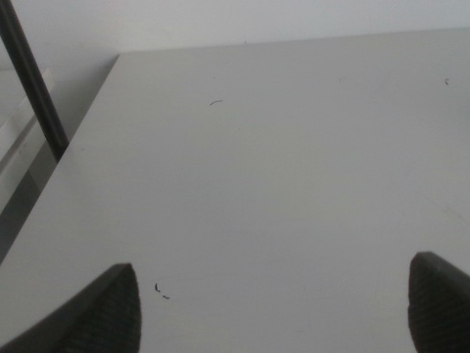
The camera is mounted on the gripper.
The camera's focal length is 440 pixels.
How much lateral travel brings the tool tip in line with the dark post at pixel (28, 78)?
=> 22.1 centimetres left, approximately.
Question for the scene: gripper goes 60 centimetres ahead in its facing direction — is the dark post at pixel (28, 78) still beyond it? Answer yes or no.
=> No
